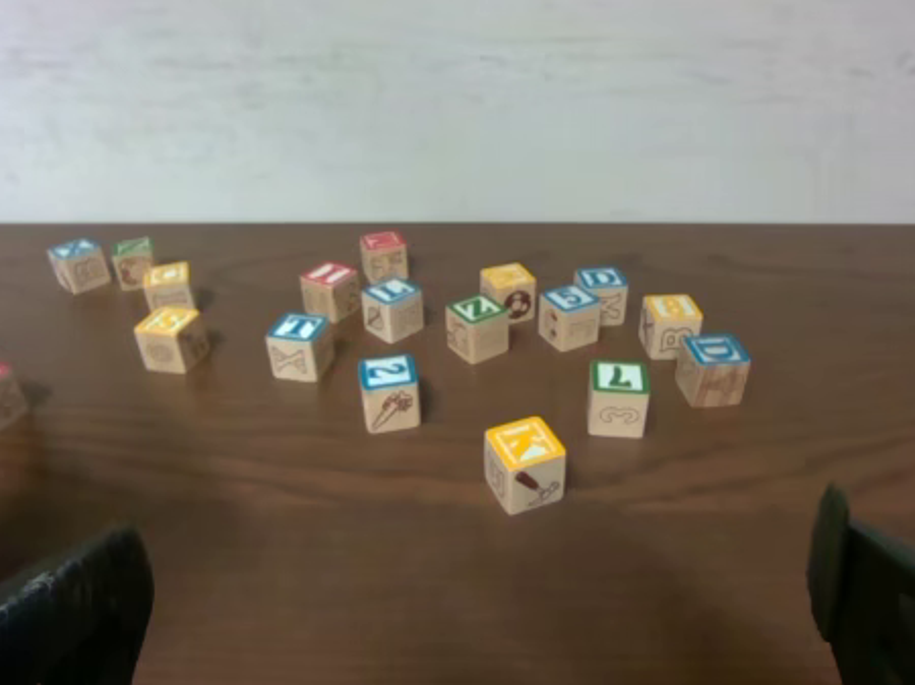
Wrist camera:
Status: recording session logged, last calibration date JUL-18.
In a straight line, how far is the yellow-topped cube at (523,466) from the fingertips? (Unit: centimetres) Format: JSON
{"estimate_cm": 20.8}
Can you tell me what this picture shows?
Small wooden letter and number blocks are scattered across a dark brown surface in front of a pale wall, with dark gripper fingers at the lower edges.
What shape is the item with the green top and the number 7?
A cube
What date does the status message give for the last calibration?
The last calibration date is JUL-18.
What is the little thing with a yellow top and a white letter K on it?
It is a wooden alphabet block.
